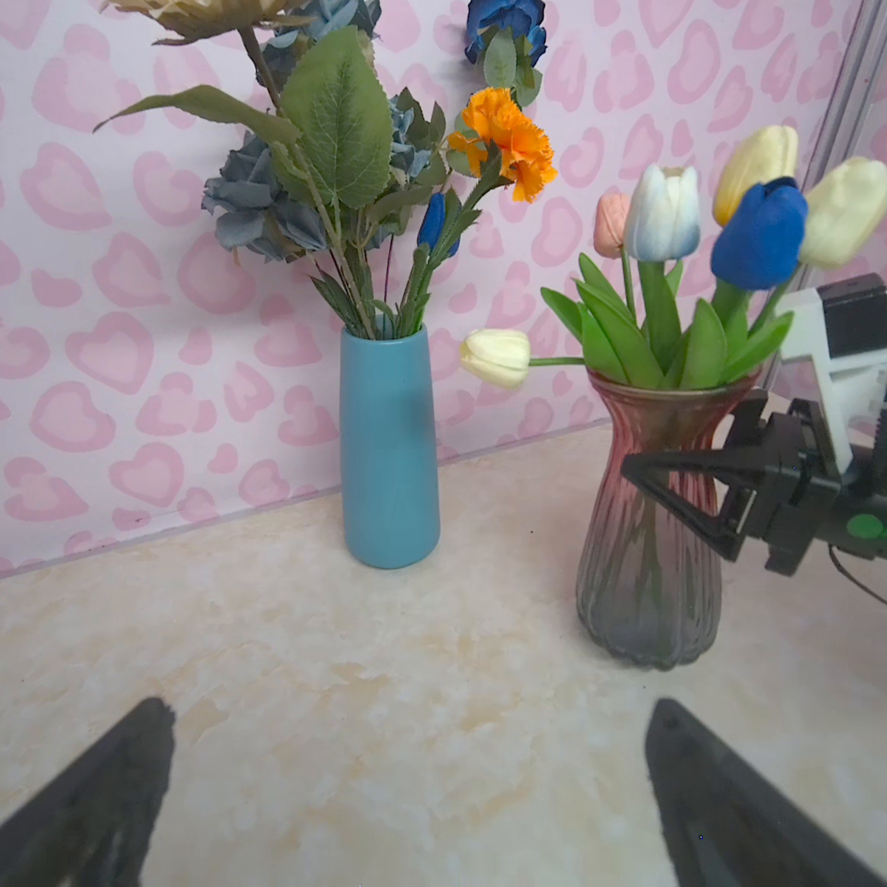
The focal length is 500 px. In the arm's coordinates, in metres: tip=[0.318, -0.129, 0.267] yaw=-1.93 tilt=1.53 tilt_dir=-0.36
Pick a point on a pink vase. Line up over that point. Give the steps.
Pink vase: at (646, 585)
Spot straight below the gripper: below the picture
Error right in the picture ≈ 0.175 m
Error up in the picture ≈ 0.206 m
Picture right, in the arm's axes = (cos(yaw), sin(yaw)) = (cos(-1.93), sin(-1.93)) = (-0.352, -0.936)
Picture up, in the arm's axes = (-sin(yaw), cos(yaw)) = (0.936, -0.352)
Move = error right * picture right + error up * picture up = 0.175 * (-0.352, -0.936) + 0.206 * (0.936, -0.352) = (0.131, -0.236) m
Target = tip + move = (0.318, -0.129) + (0.131, -0.236) = (0.449, -0.365) m
Length of the move = sqrt(0.131^2 + (-0.236)^2) = 0.270 m
Lined up already (within 0.02 m)? 0.270 >= 0.02, so no
